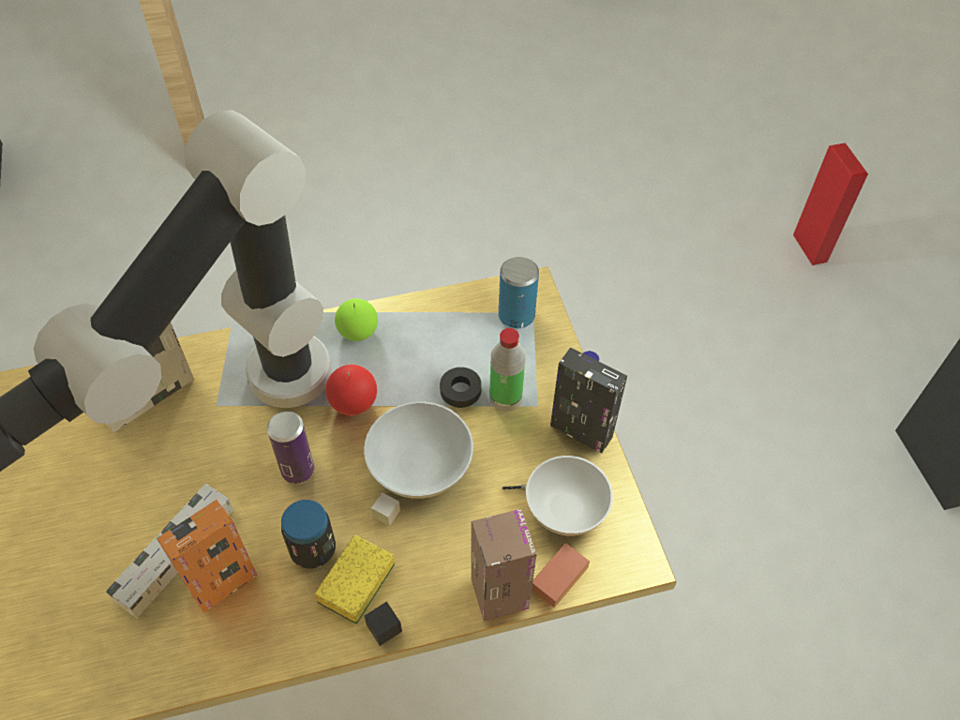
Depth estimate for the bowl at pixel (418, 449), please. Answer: 1.49 m
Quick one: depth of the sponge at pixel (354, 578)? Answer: 1.33 m
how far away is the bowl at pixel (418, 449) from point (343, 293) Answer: 1.07 m
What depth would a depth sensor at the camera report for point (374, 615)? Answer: 1.30 m
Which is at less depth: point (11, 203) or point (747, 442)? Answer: Point (747, 442)
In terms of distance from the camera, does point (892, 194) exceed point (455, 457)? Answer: Yep
